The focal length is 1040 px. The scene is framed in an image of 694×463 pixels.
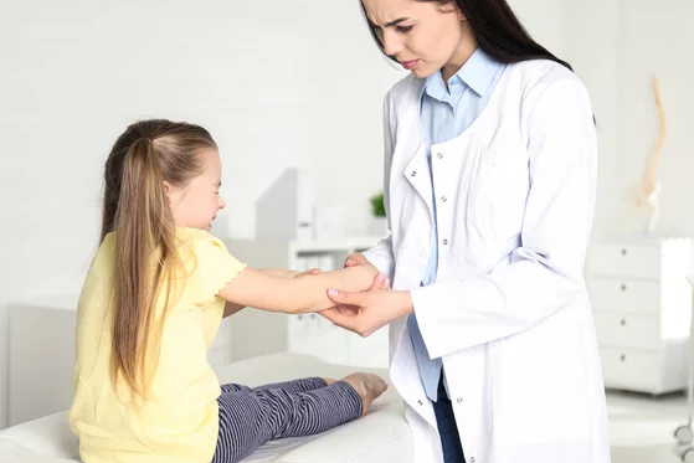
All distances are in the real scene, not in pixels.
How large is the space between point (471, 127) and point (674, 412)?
3810 mm

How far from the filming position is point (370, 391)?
2.19m

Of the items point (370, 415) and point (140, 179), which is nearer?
point (140, 179)

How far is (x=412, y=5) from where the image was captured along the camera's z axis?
5.27ft

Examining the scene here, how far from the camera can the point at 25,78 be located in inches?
136

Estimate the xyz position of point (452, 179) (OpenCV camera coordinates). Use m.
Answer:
(0.17, -0.08, 1.64)

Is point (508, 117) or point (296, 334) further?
point (296, 334)

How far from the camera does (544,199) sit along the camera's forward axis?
1550 mm

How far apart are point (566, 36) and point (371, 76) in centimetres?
180

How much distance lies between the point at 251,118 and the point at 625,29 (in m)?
2.66

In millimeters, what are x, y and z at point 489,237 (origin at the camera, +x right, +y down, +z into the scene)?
(219, 10, 1589)

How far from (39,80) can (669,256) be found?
3.33 meters

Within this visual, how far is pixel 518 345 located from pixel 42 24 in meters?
2.47

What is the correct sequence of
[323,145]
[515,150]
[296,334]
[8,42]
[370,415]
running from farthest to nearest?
1. [323,145]
2. [296,334]
3. [8,42]
4. [370,415]
5. [515,150]

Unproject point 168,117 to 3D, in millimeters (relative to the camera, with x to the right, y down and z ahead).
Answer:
(-689, -440, 3996)

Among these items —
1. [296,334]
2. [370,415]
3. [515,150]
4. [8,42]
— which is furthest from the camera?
[296,334]

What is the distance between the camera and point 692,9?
18.6 ft

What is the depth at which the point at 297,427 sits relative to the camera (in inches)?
78.8

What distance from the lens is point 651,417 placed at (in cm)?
489

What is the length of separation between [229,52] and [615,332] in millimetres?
2587

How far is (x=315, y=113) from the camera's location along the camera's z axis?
15.7 ft

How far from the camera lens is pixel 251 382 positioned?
2561 mm
